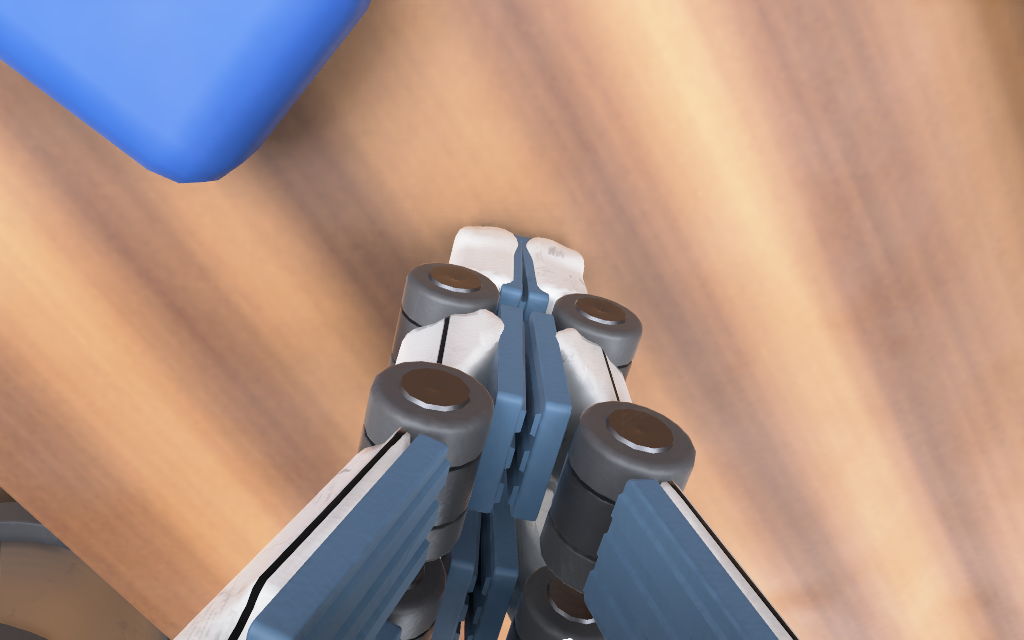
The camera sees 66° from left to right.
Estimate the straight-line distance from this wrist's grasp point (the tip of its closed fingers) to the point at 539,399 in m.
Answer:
0.046

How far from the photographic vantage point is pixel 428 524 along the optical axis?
8.8 centimetres

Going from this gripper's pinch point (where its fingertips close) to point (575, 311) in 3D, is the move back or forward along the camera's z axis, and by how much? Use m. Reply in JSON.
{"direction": "back", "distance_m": 0.024}

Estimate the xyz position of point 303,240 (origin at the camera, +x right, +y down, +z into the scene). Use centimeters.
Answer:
(-4.1, -1.5, 15.5)

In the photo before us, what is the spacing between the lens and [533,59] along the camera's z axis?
0.463ft

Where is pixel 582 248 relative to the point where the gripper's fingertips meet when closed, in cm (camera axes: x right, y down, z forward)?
(1.7, -2.6, 0.8)

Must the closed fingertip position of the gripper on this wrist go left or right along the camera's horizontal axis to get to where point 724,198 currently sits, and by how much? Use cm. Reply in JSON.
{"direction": "right", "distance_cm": 4.4}

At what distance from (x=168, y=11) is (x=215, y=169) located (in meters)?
0.024

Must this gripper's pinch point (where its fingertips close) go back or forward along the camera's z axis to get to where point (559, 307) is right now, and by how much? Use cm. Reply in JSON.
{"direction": "back", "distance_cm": 2.3}

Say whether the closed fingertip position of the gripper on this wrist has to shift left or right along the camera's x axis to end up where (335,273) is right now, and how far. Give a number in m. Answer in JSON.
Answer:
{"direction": "left", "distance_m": 0.032}

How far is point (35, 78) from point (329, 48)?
4.2 cm

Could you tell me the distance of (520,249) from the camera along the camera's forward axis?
148 mm

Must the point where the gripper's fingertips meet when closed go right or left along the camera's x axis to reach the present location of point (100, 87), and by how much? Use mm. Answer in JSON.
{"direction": "left", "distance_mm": 55}

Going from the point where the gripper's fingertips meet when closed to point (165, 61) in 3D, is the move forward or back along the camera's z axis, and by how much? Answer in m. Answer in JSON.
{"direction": "back", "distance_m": 0.038}

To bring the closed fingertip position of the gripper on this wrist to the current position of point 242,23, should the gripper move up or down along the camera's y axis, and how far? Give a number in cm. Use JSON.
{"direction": "up", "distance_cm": 5.2}

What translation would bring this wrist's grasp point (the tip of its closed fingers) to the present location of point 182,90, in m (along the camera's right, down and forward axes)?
(-0.043, -0.044, -0.036)

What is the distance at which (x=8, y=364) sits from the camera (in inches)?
6.51

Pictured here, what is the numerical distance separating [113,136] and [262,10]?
0.102ft

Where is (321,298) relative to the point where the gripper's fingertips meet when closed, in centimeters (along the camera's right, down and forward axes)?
(-3.5, -1.6, 1.1)

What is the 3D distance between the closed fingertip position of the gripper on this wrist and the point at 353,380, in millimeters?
36
